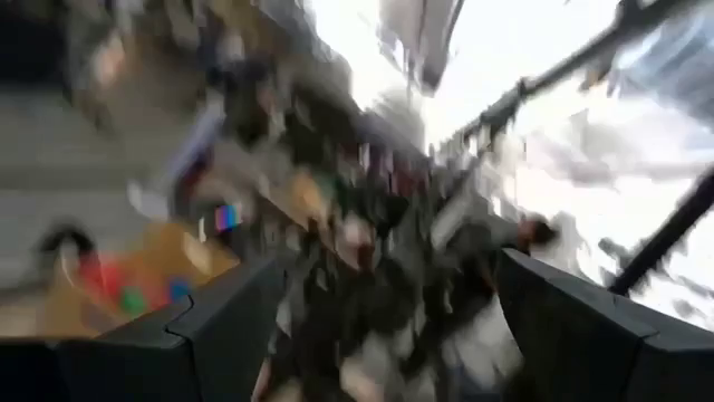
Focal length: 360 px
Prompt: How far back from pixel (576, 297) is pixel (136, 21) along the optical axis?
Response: Around 3.93 m

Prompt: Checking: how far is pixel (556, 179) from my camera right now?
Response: Around 3.40 m

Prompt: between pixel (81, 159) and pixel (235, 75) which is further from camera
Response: Pixel (235, 75)

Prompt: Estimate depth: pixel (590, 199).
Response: Around 3.35 m

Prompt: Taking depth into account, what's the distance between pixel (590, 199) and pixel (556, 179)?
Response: Around 0.36 m

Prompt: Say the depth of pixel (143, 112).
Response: Around 4.24 m

